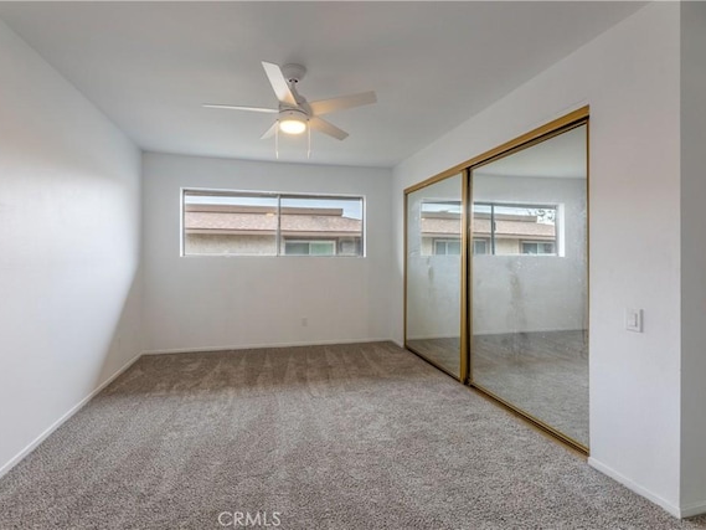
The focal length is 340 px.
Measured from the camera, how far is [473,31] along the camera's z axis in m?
2.03

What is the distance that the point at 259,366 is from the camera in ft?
12.8

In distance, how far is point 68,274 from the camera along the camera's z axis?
8.32 feet

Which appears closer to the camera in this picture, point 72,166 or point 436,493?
point 436,493

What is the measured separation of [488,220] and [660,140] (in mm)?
1486

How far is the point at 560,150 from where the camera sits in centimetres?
246

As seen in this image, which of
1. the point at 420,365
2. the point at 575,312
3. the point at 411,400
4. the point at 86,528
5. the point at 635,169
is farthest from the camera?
the point at 420,365

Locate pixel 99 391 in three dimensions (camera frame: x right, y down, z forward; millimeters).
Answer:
(-2340, 1169, 3064)

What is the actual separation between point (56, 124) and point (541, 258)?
3.71 metres

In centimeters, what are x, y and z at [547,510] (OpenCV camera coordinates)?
(97, 123, 175)

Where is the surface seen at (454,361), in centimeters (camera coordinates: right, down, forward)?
(107, 102, 366)

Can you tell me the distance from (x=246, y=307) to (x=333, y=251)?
4.77ft

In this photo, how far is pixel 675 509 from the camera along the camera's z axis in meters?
1.74

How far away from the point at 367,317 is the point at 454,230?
6.61 ft

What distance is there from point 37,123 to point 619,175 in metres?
3.59

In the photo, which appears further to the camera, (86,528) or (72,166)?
(72,166)

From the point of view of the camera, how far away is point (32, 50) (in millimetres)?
2086

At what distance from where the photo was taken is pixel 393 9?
5.96 ft

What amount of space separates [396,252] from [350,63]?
2992 millimetres

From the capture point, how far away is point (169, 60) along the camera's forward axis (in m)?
2.23

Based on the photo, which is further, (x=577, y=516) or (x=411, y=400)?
(x=411, y=400)

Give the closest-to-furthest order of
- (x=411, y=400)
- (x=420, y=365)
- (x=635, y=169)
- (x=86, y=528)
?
(x=86, y=528)
(x=635, y=169)
(x=411, y=400)
(x=420, y=365)

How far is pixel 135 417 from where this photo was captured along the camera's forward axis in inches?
103
